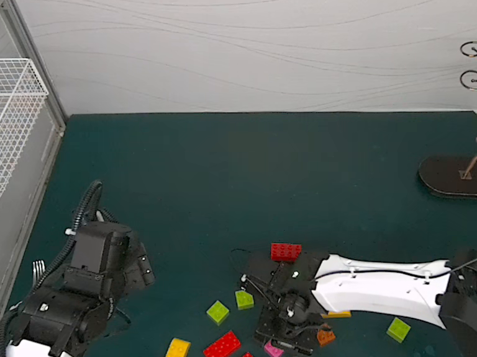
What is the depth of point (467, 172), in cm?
108.7
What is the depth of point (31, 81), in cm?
78.0
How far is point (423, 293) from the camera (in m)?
0.51
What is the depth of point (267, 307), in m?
0.79
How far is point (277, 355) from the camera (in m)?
0.83
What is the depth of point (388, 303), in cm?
54.1
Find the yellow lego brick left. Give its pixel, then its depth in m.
(178, 349), 0.832 m
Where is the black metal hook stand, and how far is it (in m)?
(449, 175), 1.100 m
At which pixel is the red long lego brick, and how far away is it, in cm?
(219, 352), 82.6 cm
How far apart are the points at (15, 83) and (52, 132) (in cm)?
54.5
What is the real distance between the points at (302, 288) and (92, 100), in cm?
85.5
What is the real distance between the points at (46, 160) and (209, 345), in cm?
68.6
